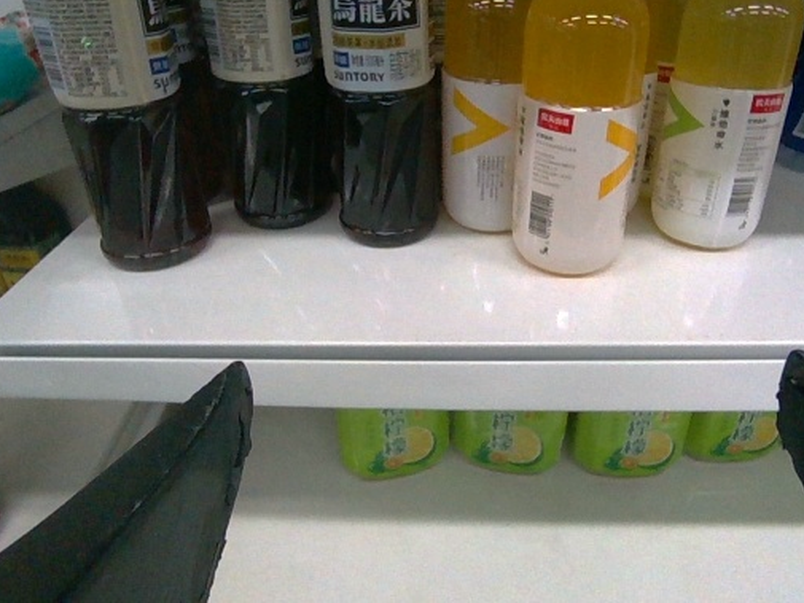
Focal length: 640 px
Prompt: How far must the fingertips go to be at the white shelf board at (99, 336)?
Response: 30.3cm

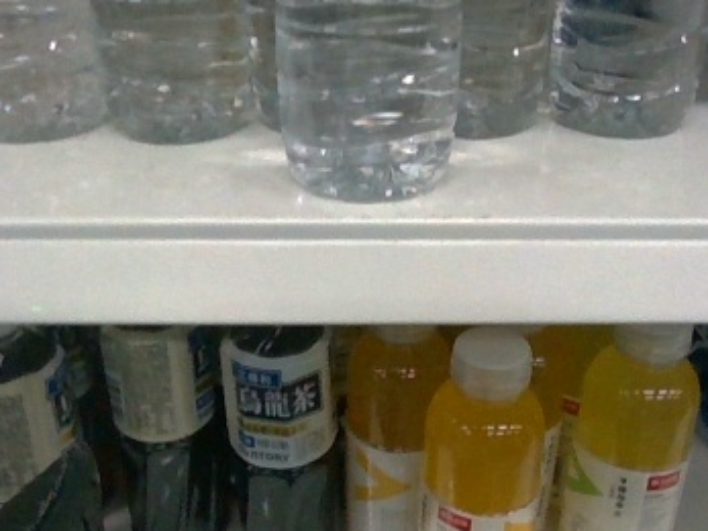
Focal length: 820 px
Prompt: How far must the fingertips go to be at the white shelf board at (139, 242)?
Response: 19.5cm

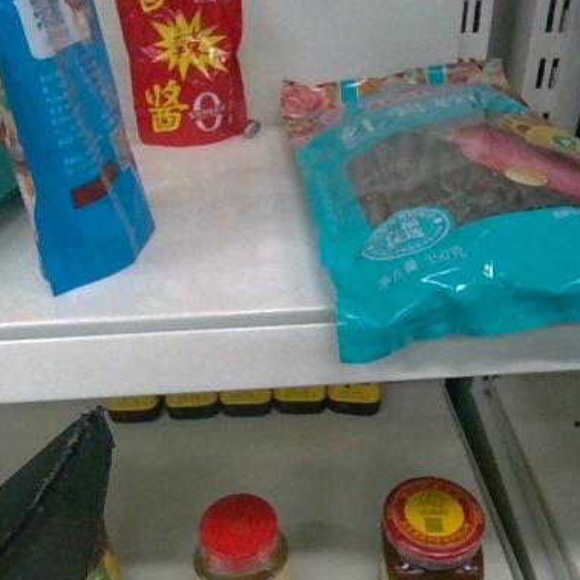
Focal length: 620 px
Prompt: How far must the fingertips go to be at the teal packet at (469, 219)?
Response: 19.6cm

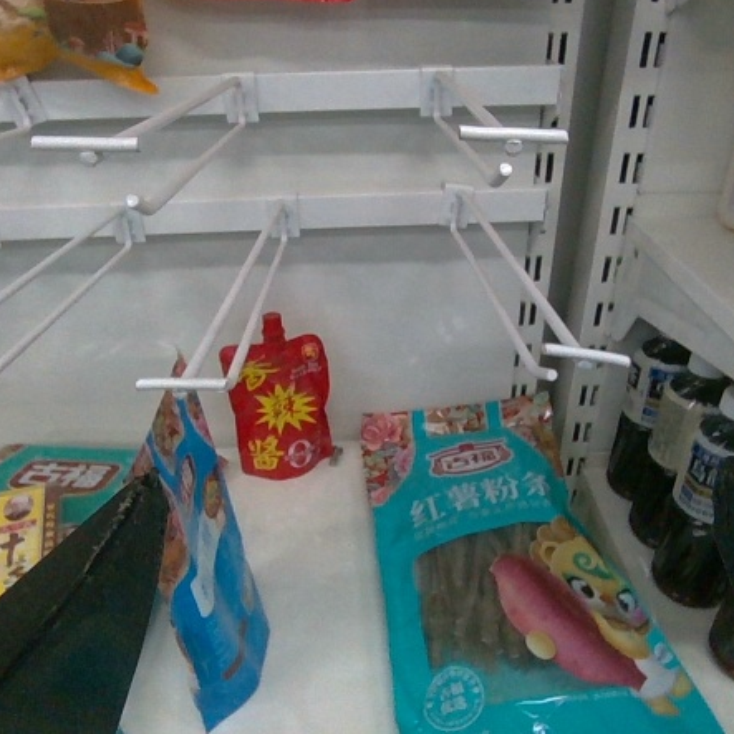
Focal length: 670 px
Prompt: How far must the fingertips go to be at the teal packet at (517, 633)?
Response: 40.7cm

